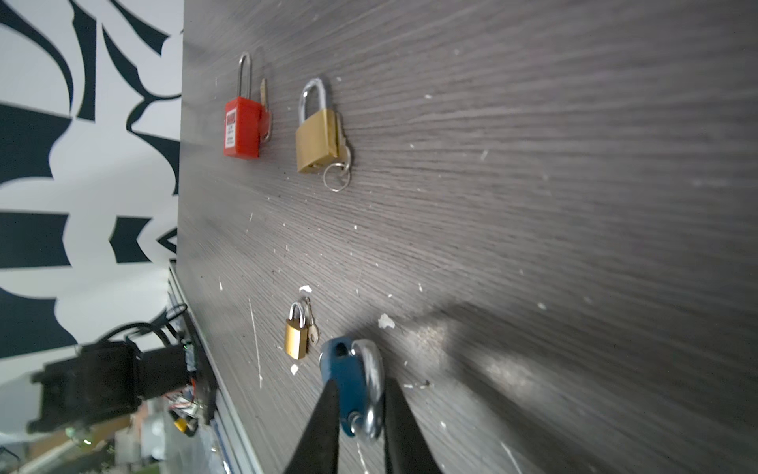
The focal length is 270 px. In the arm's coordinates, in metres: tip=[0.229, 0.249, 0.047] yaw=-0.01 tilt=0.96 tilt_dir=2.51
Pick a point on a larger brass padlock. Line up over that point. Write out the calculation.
Larger brass padlock: at (319, 137)
Going straight down, the gripper lands at: (387, 377)
Gap right in the picture ≈ -0.059 m
Gap up in the picture ≈ 0.108 m
Picture right, in the arm's axes = (cos(yaw), sin(yaw)) = (cos(-0.01), sin(-0.01)) = (1.000, -0.010)
Picture up, in the arm's axes = (-sin(yaw), cos(yaw)) = (0.010, 1.000)
Move = gap right · picture right + gap up · picture up = -0.059 · (1.000, -0.010) + 0.108 · (0.010, 1.000) = (-0.058, 0.109) m
New position = tip + move = (0.229, 0.249) + (-0.058, 0.109) = (0.171, 0.358) m
Distance to move = √((-0.058)² + 0.109²) = 0.123 m
Lined up already (within 0.02 m)? 0.123 ≥ 0.02, so no
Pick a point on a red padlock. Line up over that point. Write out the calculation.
Red padlock: at (248, 114)
Going straight down, the gripper lands at: (387, 377)
Gap right in the picture ≈ -0.165 m
Gap up in the picture ≈ 0.158 m
Picture right, in the arm's axes = (cos(yaw), sin(yaw)) = (cos(-0.01), sin(-0.01)) = (1.000, -0.010)
Picture up, in the arm's axes = (-sin(yaw), cos(yaw)) = (0.010, 1.000)
Move = gap right · picture right + gap up · picture up = -0.165 · (1.000, -0.010) + 0.158 · (0.010, 1.000) = (-0.163, 0.160) m
New position = tip + move = (0.229, 0.249) + (-0.163, 0.160) = (0.066, 0.409) m
Distance to move = √((-0.163)² + 0.160²) = 0.228 m
Lined up already (within 0.02 m)? 0.228 ≥ 0.02, so no
